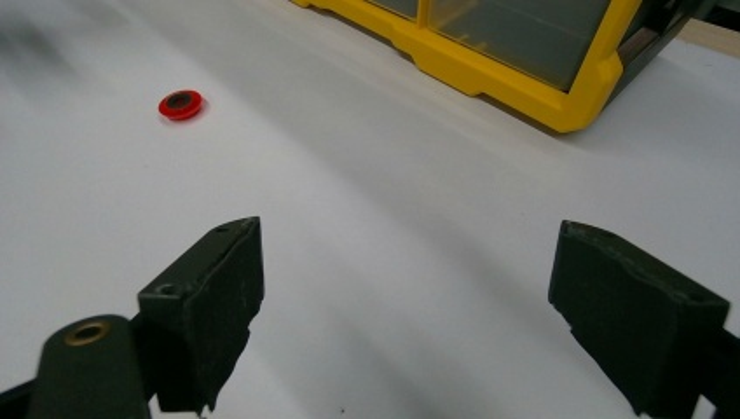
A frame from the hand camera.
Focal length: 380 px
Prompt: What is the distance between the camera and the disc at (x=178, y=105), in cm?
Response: 26.4 cm.

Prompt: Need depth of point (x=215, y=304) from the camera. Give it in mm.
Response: 71 mm.

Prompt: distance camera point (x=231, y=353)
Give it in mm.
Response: 78 mm.

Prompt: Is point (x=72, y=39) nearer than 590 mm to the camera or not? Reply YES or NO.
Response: YES.

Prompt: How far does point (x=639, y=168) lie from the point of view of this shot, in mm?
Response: 224 mm.

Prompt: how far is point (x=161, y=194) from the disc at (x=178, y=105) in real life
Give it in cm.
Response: 7.7 cm.

